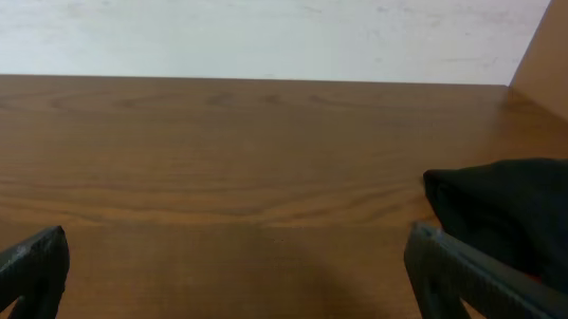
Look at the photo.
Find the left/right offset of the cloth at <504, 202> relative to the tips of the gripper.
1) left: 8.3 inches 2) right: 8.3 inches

2) right: 8.3 inches

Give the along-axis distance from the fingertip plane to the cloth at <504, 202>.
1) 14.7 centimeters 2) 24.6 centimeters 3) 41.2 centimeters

1) 14.7 centimeters

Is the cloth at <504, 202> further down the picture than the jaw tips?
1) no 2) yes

1) no

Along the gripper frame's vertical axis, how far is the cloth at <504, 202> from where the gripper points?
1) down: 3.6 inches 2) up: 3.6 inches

1) down: 3.6 inches

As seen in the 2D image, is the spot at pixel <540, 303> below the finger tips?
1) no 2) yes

2) yes

